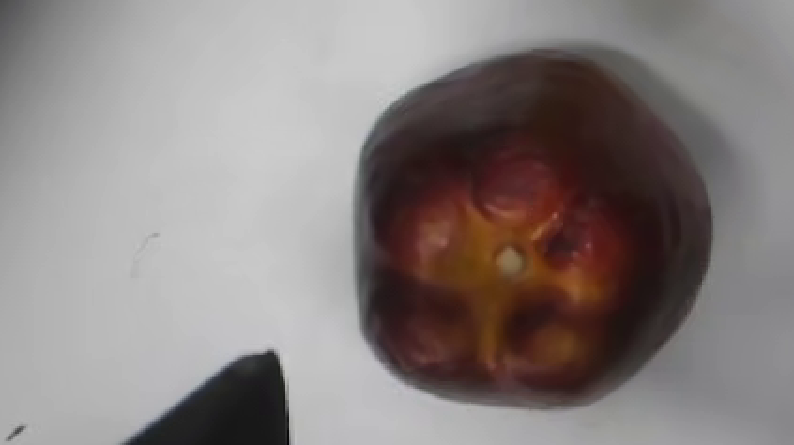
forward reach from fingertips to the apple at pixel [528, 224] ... 2.7 centimeters
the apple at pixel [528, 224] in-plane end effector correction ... 0.3 centimeters left and 1.5 centimeters up
